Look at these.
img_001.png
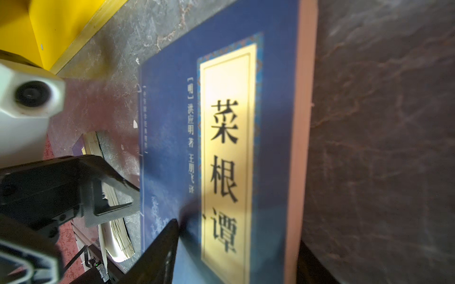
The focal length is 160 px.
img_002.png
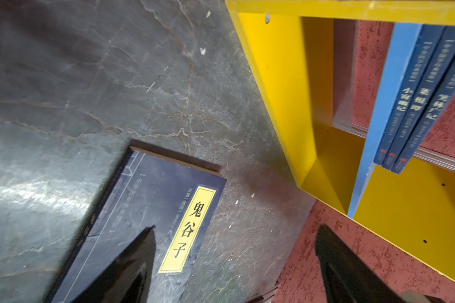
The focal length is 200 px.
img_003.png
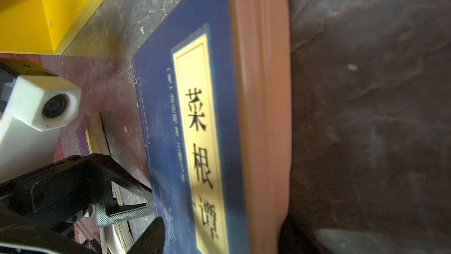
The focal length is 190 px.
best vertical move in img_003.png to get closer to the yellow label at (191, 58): up
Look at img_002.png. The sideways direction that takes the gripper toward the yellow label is left.
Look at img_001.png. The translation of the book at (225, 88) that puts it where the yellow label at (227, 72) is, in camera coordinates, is 0.1 centimetres to the right, 0.6 centimetres up and 0.1 centimetres back.
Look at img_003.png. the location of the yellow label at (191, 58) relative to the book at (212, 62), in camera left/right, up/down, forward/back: 0.8 centimetres to the left, 0.5 centimetres up and 1.0 centimetres forward
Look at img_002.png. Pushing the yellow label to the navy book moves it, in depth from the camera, closer
